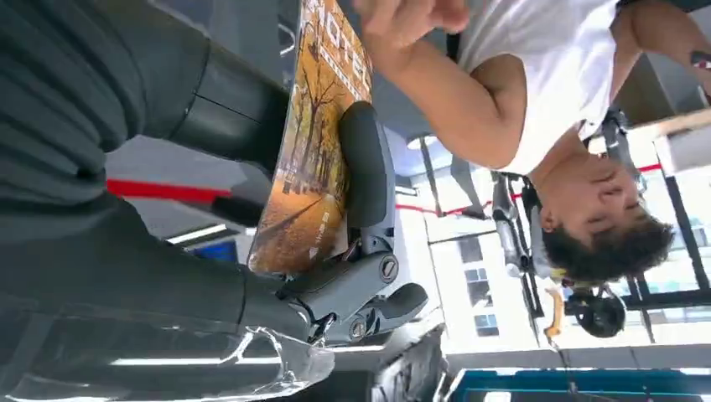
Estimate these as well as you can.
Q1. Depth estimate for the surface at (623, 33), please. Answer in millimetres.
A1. 848mm

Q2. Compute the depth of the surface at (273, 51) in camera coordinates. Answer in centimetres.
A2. 121.0cm

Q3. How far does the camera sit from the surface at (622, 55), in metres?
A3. 0.856m

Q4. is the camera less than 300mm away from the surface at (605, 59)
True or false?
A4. false

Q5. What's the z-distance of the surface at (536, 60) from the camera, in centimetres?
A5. 64.4cm

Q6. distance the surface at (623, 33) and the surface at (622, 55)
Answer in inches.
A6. 1.9in

